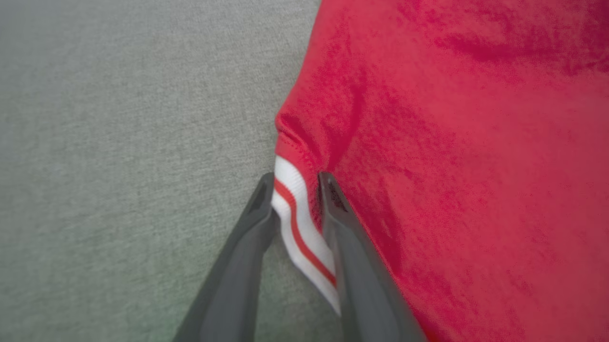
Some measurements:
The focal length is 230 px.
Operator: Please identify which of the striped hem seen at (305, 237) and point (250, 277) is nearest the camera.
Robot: Should be point (250, 277).
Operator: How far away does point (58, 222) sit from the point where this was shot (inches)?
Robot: It's about 3.6 inches away.
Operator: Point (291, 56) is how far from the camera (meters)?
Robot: That's 0.136 meters.
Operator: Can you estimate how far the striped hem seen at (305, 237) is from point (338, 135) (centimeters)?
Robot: Best guess: 4.7 centimeters.
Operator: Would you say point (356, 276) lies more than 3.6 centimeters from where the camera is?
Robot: yes
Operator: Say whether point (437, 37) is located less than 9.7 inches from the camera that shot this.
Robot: yes
